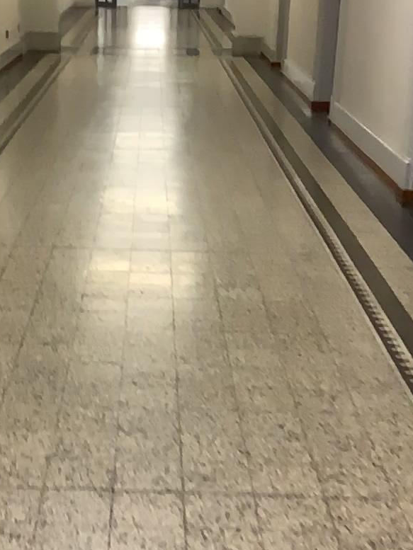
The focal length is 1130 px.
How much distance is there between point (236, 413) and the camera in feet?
12.4

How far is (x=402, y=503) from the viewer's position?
324 cm

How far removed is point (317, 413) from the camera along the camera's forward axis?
151 inches

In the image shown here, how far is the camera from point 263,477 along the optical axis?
3349 millimetres

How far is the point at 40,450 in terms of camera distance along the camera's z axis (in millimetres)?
3439

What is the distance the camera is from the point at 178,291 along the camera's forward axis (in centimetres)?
498

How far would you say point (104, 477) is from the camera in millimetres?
3295
